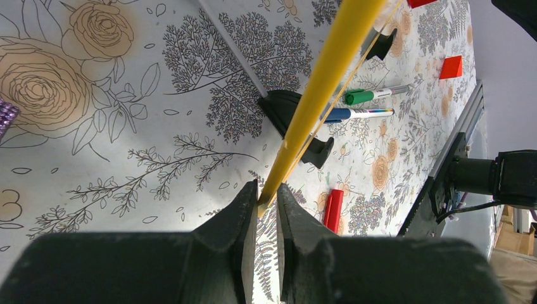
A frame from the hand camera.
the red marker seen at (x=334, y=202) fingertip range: 134 mm.
